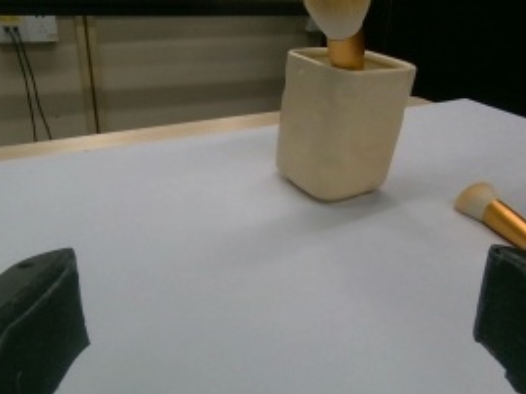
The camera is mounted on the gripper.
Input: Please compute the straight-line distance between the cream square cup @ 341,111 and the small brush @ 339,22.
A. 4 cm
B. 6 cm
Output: B
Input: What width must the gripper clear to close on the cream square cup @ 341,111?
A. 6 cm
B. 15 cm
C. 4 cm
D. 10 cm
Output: D
